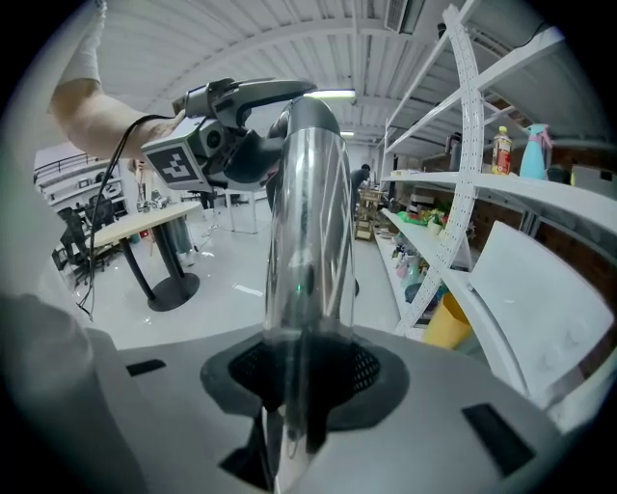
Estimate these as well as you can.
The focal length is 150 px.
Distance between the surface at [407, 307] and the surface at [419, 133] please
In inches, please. The distance separating the surface at [407, 307] and the surface at [419, 133] is roughly 56.7 in.
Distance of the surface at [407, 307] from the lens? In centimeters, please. The depth of the surface at [407, 307] is 83.2 cm.
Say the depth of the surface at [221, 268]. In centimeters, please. From the lens, the surface at [221, 268] is about 149.1 cm away.
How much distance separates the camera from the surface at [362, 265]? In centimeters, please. The surface at [362, 265] appears at a camera distance of 162.1 cm.
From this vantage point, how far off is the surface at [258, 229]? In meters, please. From where the picture was taken, the surface at [258, 229] is about 2.614 m away.
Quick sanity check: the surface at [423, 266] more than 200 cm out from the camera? No.
